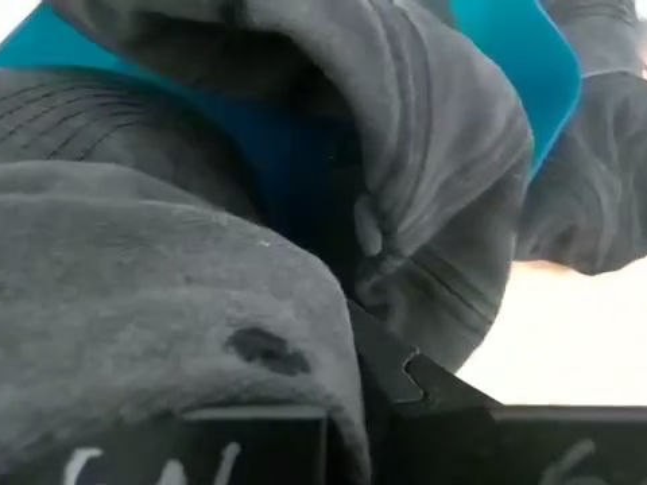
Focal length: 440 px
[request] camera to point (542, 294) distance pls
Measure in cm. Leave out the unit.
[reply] 31.8
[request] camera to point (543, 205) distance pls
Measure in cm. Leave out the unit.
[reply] 24.8
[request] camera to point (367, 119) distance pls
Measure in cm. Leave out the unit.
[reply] 11.3
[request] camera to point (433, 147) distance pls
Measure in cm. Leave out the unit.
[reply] 12.4
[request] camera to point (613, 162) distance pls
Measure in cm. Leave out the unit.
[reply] 26.3
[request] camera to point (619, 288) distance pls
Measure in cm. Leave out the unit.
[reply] 35.1
